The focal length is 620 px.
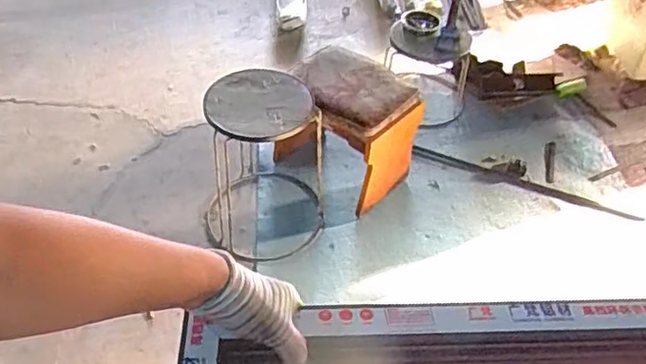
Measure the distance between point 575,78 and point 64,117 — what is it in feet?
6.06

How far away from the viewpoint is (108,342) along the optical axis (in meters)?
1.59

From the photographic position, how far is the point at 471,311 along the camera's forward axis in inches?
23.82

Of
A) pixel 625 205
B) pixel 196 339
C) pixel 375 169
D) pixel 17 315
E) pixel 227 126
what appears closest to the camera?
pixel 17 315

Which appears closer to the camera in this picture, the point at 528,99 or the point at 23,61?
the point at 528,99

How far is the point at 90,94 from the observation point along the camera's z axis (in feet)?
7.59

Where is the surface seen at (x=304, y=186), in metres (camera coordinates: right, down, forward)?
(-0.060, 0.016, 1.986)

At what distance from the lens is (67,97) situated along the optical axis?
223.3 centimetres

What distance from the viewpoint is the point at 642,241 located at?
184.2 cm

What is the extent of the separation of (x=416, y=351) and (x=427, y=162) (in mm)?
1489

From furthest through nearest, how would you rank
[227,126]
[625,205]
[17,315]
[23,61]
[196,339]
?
[23,61] > [625,205] > [227,126] > [196,339] > [17,315]

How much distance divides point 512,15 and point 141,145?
171.0 centimetres

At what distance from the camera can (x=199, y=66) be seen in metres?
2.39

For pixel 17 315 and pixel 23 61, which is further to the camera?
pixel 23 61

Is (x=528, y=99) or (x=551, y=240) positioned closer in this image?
(x=551, y=240)

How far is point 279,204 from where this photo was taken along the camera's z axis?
1921mm

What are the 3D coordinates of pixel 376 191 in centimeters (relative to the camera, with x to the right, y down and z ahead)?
(15.9, 3.0, 185.3)

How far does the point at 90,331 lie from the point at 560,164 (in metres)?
1.53

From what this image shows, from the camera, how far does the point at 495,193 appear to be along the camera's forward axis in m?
1.97

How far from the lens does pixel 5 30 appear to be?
2602 millimetres

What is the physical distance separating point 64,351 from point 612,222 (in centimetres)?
160.6

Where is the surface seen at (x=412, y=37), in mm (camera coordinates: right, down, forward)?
(303, -491, 2158)

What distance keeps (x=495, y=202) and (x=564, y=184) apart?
0.25 m
